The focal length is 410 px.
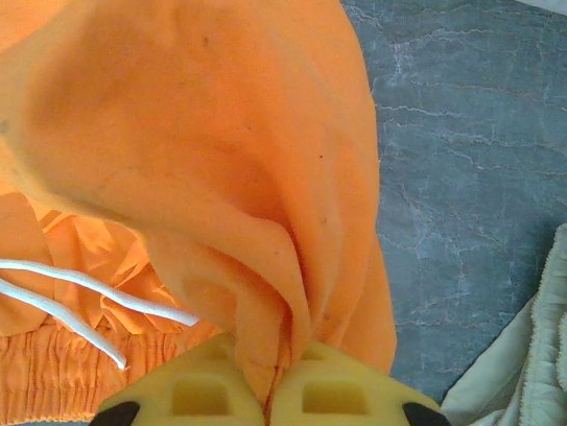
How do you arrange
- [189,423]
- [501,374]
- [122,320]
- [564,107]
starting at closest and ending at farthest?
[189,423], [122,320], [501,374], [564,107]

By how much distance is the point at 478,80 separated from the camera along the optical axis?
24.4 cm

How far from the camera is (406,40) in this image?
9.57 inches

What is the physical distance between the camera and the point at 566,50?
0.250 m

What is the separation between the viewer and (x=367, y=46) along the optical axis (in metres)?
0.241

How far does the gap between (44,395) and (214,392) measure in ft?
0.533

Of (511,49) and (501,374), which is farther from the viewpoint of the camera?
(511,49)

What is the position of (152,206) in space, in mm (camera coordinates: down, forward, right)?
(-1, 71, -23)

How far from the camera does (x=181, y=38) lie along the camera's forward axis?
0.277 ft

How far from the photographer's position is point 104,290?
0.188m

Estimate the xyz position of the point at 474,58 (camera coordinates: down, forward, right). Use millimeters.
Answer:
(-93, 245, 115)

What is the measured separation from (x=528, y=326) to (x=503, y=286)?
24 mm

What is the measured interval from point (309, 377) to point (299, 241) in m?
0.025

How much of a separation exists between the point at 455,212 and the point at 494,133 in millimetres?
54

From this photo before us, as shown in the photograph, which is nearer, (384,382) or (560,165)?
(384,382)

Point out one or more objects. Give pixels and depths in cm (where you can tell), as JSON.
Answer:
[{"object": "white drawstring", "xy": [54, 270], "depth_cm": 19.1}, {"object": "orange shorts", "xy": [192, 134]}]

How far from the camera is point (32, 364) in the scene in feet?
0.620

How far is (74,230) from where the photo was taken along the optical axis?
0.652ft
